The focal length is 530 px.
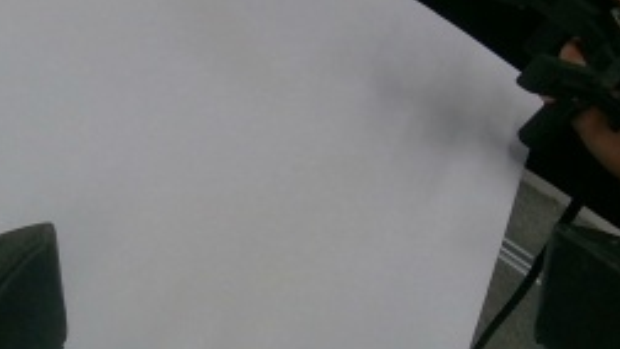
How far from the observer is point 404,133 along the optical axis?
0.440 m

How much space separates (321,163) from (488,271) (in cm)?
13.7

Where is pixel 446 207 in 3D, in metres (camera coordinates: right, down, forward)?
(0.098, 0.025, 0.404)

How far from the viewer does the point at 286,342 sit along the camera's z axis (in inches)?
10.86

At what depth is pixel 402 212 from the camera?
1.251 ft

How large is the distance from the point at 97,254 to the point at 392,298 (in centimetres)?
17.5

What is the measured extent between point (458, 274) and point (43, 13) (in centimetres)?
33.3

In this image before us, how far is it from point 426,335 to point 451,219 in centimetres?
10.5

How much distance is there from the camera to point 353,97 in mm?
442

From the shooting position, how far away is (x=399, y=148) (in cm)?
42.6

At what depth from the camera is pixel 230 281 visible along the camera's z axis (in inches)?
11.20

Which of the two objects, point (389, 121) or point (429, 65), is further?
point (429, 65)

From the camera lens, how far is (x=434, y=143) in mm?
449

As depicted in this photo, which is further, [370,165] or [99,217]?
[370,165]

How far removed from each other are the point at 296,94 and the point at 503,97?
23.6 centimetres

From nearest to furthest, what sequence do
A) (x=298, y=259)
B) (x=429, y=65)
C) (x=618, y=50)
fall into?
(x=298, y=259) → (x=618, y=50) → (x=429, y=65)

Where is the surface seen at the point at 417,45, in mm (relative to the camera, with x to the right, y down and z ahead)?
(101, -124, 540)

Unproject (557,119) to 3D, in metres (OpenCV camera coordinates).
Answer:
(0.186, -0.041, 0.434)

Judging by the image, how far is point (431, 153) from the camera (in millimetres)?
439

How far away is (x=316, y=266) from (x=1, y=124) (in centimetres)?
19.9

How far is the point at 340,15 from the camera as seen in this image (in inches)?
20.37

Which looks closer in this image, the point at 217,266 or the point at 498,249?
the point at 217,266

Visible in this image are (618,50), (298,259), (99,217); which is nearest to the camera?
(99,217)
